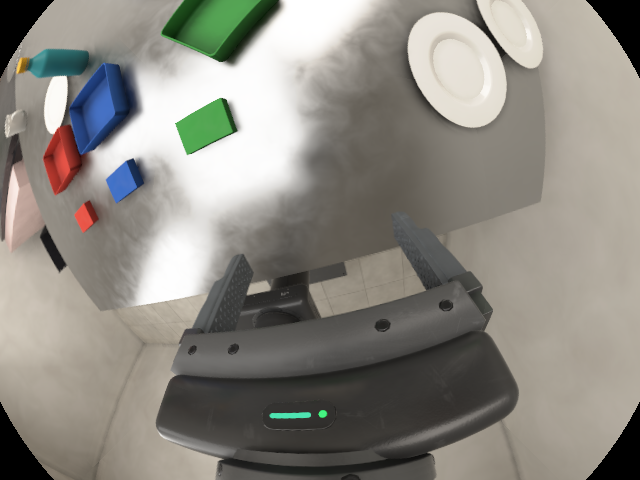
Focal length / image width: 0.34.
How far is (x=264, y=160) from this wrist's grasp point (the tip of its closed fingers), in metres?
0.230

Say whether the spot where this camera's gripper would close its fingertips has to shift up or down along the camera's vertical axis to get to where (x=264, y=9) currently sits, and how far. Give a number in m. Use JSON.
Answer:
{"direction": "up", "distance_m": 0.345}

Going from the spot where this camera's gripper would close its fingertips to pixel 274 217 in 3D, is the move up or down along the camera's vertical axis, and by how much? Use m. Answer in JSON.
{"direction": "up", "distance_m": 0.043}

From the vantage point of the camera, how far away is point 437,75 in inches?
9.59

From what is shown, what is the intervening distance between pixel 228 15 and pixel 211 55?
0.100m

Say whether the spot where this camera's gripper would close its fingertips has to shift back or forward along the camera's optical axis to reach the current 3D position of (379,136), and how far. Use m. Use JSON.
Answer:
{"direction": "forward", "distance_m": 0.153}

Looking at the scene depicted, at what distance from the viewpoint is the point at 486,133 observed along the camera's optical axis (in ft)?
0.957

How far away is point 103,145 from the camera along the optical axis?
264 mm

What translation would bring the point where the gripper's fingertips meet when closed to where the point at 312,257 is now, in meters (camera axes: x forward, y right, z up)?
(0.264, -0.013, -0.030)

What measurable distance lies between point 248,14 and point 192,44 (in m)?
0.116

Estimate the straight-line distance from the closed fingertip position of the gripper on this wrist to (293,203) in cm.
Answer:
22.1

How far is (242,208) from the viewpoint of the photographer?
362 mm

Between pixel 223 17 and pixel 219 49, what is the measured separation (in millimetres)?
92

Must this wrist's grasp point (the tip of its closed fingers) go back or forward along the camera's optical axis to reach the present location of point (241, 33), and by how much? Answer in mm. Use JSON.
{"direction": "forward", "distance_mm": 43}

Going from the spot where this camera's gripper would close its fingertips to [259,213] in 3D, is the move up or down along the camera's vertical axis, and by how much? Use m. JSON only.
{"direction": "up", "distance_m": 0.050}

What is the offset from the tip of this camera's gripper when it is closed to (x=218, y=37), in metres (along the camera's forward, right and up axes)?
(0.051, -0.158, 0.322)

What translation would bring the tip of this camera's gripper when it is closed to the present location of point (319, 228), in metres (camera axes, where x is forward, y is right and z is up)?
(0.233, 0.001, 0.024)

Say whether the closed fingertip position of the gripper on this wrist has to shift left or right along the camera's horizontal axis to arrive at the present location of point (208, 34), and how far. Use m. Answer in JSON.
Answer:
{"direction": "left", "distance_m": 0.176}

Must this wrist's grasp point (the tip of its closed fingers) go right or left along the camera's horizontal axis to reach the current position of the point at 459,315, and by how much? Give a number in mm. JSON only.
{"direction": "right", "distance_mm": 42}

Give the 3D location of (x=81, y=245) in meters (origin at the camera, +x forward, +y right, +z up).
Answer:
(0.382, -0.758, -0.017)
